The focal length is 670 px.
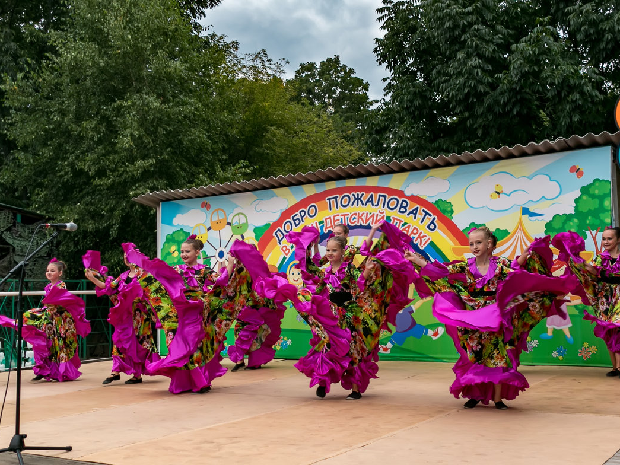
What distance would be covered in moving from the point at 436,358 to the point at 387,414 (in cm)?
335

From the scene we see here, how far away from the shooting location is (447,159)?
27.6 ft

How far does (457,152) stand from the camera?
1454 centimetres

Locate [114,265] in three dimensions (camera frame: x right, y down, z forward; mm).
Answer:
(-4582, 773, 15846)

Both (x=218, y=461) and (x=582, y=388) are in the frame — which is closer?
(x=218, y=461)

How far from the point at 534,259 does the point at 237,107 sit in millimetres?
16681

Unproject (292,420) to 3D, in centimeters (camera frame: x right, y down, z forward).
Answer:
(-14, 148, 527)

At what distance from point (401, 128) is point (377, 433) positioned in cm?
1117

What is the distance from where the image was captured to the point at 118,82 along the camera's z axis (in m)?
15.7

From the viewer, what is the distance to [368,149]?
1633cm

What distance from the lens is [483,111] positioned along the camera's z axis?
13909mm

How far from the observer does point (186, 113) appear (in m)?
15.2

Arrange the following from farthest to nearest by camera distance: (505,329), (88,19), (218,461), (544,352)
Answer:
(88,19)
(544,352)
(505,329)
(218,461)

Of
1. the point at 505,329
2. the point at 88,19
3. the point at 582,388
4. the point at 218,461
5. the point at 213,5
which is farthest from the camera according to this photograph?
the point at 213,5

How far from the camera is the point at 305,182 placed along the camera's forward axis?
9.71 metres

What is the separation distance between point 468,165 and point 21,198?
14.3 meters

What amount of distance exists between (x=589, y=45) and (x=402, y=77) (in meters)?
3.93

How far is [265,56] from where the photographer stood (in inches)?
1009

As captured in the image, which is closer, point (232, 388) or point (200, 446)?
point (200, 446)

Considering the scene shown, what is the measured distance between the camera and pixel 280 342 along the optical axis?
9.95m

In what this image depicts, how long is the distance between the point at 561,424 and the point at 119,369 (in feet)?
17.1

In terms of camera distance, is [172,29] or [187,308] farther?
[172,29]

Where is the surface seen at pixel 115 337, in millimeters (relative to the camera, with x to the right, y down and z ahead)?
(-2297, 1248, 7993)
